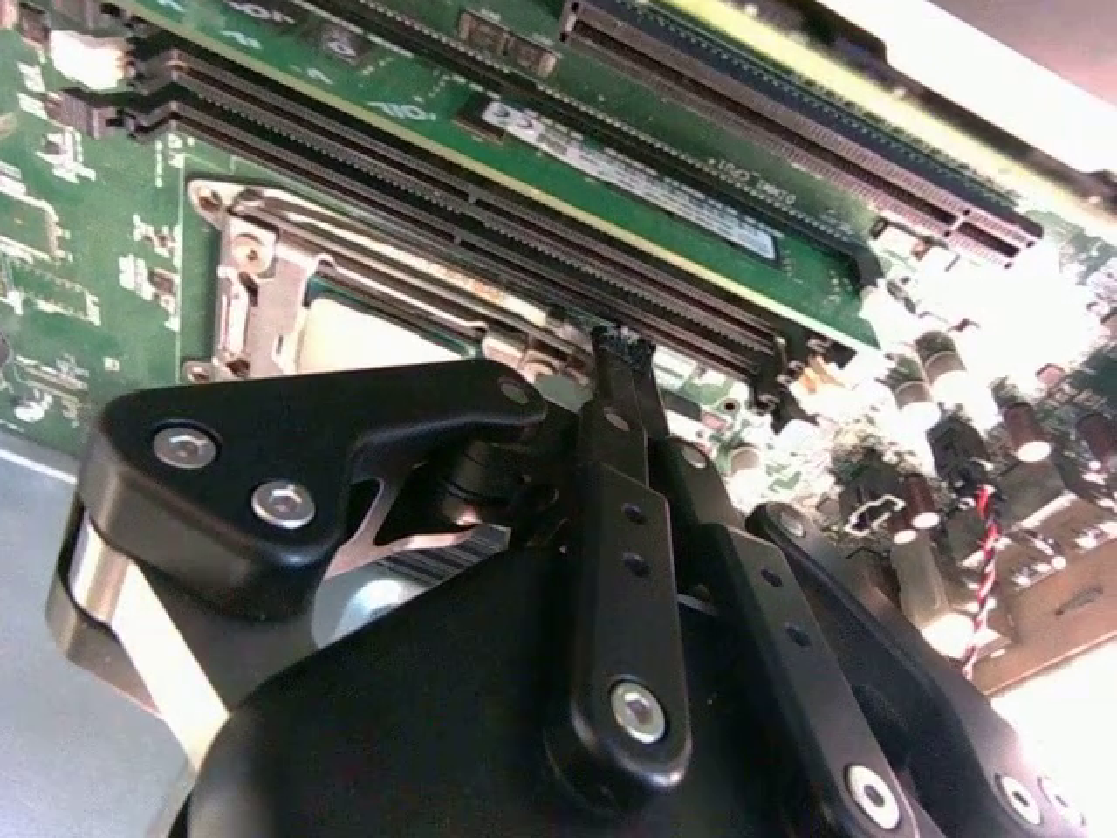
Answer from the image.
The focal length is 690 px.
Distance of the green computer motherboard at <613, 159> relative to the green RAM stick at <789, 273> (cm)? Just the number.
3.6
